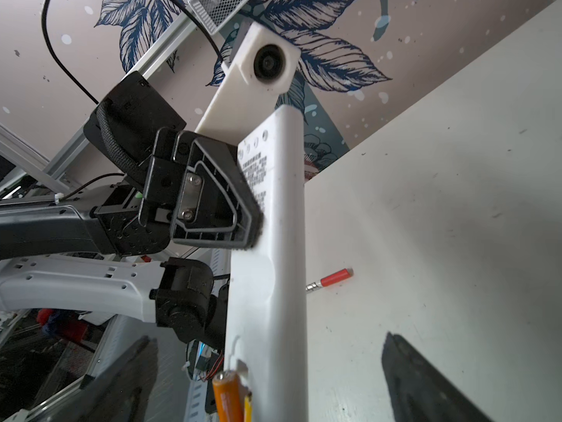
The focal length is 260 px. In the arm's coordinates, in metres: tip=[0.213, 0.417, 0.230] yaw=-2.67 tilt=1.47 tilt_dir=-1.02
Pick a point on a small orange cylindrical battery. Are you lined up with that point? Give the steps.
Small orange cylindrical battery: at (226, 382)
Where the gripper would land if lowered vertically: (276, 353)
Error right in the image ~ -0.027 m
Error up in the image ~ -0.002 m
Image right, in the arm's axes = (cos(yaw), sin(yaw)) = (cos(-2.67), sin(-2.67)) = (-0.891, -0.454)
Image up, in the arm's axes = (-sin(yaw), cos(yaw)) = (0.454, -0.891)
Move = error right * image right + error up * image up = -0.027 * (-0.891, -0.454) + (-0.002) * (0.454, -0.891) = (0.023, 0.014) m
New position = tip + move = (0.213, 0.417) + (0.023, 0.014) = (0.236, 0.431) m
Distance to move = sqrt(0.023**2 + 0.014**2) = 0.027 m
Lined up (within 0.02 m)? 0.027 >= 0.02, so no
